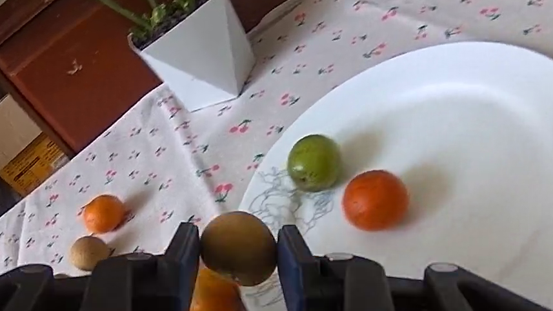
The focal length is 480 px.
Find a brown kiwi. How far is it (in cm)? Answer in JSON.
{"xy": [239, 248], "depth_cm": 13.3}
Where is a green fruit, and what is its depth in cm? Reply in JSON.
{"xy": [314, 163], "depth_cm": 25.5}
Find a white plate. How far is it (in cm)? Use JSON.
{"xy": [500, 102], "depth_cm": 23.4}
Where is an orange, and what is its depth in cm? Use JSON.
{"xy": [375, 200], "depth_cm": 21.2}
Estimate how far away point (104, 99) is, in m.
0.484
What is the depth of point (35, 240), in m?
0.409
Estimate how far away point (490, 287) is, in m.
0.076
